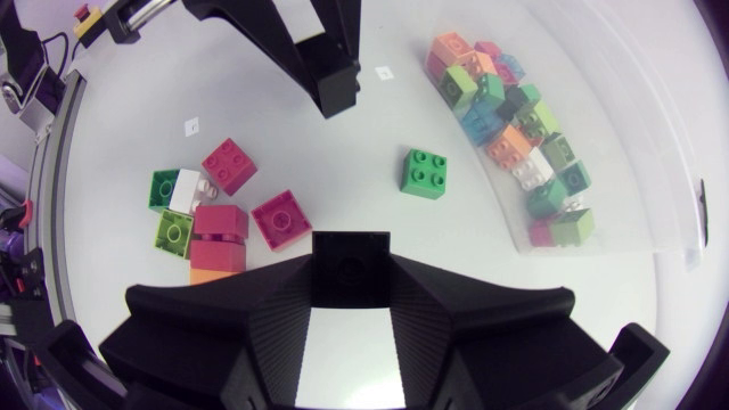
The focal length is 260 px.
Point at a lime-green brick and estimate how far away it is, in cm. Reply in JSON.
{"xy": [424, 169], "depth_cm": 19.5}
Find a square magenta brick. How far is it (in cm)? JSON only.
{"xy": [279, 218], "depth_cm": 17.3}
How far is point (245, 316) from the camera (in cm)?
3.7
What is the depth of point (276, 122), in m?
0.215
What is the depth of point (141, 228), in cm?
17.1
